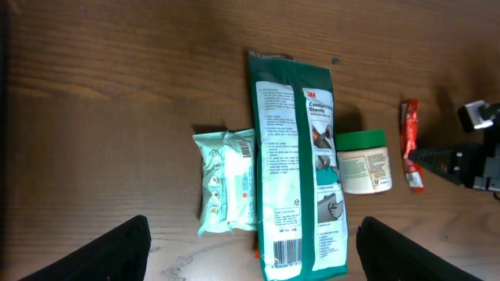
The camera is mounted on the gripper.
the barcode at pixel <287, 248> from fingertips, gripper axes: right 4.1 cm; down 17.0 cm; forward 13.8 cm
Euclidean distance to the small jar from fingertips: 27.2 cm
